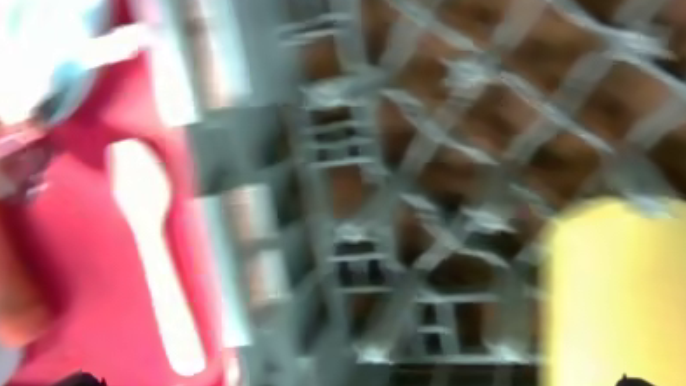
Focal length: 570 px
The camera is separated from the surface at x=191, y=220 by 35.1 centimetres.
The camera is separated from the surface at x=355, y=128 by 28.8 centimetres.
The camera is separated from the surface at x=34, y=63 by 31.0 centimetres.
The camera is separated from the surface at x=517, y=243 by 28.0 centimetres.
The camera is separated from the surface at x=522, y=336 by 26.1 centimetres.
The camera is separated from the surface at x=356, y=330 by 32.1 centimetres.
